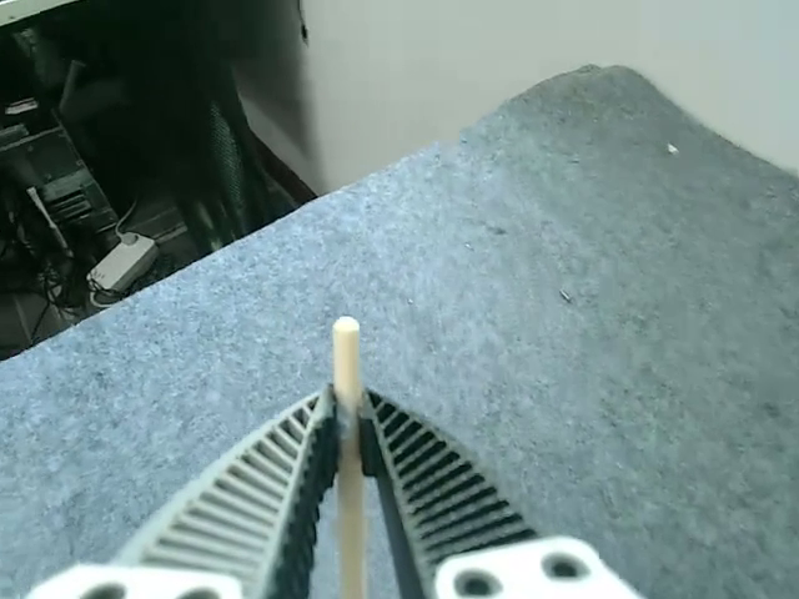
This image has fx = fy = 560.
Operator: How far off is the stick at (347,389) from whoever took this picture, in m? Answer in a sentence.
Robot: Along the camera's viewing axis, the stick at (347,389) is 0.128 m out.
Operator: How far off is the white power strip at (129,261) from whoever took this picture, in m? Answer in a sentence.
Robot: Along the camera's viewing axis, the white power strip at (129,261) is 1.332 m out.
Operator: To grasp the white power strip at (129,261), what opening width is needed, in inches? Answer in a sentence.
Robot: The physical width of the white power strip at (129,261) comes out to 3.6 in.
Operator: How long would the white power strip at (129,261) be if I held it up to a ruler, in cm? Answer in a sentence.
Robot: In the real world, the longest dimension of the white power strip at (129,261) is about 16.4 cm.
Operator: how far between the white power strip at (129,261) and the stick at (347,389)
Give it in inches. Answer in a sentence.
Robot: The segment joining the white power strip at (129,261) and the stick at (347,389) has a length of 53.5 in.
